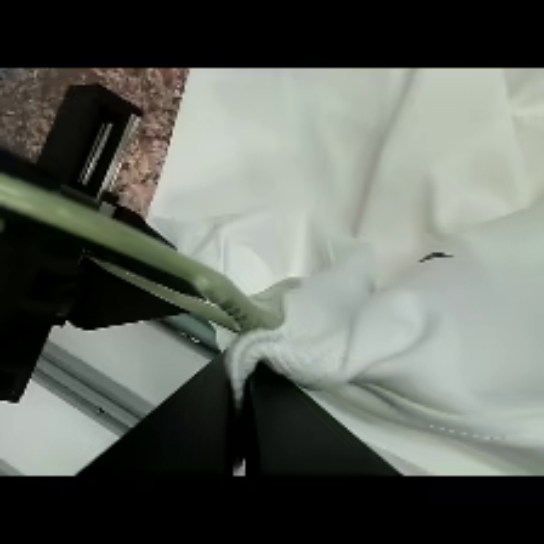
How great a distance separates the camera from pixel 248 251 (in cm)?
45.4

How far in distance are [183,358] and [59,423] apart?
16.4cm

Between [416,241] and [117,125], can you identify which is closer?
[117,125]

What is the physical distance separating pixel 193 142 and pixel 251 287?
6.03 inches

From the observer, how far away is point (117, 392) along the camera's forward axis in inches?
20.13

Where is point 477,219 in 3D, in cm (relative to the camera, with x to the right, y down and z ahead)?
(16.8, -5.5, 38.8)

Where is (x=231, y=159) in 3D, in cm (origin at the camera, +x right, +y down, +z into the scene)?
(-0.4, -12.4, 49.2)

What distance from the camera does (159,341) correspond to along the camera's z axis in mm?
489

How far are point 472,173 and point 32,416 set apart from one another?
0.460 meters

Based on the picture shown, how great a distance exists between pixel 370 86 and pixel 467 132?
0.087 metres

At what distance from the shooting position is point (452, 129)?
387mm

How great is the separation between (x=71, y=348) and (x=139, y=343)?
7.5cm

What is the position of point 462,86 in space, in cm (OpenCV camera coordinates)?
(15.5, -14.6, 38.2)

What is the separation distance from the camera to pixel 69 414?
54.6 cm

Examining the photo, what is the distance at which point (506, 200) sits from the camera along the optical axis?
14.87 inches

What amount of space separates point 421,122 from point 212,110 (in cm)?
19.4

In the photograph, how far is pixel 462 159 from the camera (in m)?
0.387

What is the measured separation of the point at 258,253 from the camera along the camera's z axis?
454 mm

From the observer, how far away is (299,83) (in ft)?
1.543

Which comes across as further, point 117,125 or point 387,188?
point 387,188
